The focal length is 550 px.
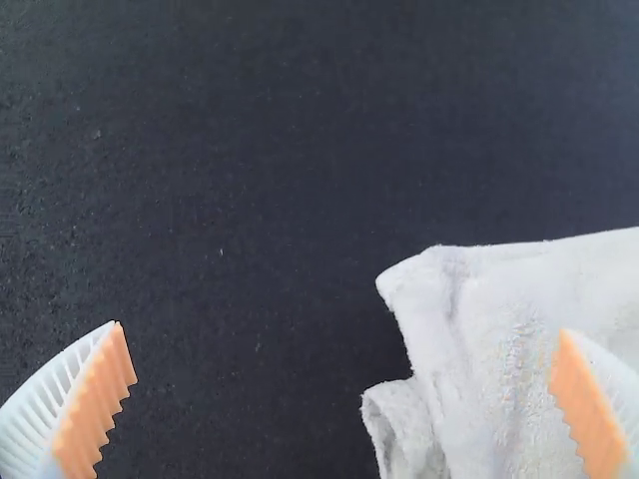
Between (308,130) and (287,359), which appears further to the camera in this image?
(308,130)

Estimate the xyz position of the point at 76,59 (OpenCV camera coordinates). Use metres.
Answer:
(-0.126, -0.090, 0.215)

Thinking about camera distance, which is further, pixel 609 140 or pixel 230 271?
pixel 609 140

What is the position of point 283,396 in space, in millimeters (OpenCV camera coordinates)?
(-22, 52, 187)

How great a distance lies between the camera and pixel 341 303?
8.09 inches

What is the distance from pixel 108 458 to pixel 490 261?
0.537 ft

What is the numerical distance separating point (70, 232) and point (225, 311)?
6.9 cm

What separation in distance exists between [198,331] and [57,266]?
0.061 metres

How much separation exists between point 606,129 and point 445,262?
15.8 cm

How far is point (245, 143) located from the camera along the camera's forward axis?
0.220m

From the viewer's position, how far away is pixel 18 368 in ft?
0.537

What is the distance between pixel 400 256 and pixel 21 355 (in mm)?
155

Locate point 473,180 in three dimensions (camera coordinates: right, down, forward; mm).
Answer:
(58, -31, 242)

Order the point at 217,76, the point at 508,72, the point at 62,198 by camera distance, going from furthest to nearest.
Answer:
the point at 508,72 > the point at 217,76 > the point at 62,198

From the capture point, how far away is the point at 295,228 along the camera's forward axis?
0.696 feet

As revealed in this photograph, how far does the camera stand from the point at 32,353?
0.168 meters

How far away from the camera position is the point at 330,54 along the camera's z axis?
250mm

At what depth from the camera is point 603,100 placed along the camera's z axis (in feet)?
0.968

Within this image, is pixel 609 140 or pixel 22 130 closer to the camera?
pixel 22 130

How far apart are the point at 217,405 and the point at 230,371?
0.013 metres

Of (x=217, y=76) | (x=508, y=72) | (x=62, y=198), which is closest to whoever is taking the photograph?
(x=62, y=198)

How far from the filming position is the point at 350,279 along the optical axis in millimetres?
210

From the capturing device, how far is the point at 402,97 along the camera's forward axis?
0.250 metres
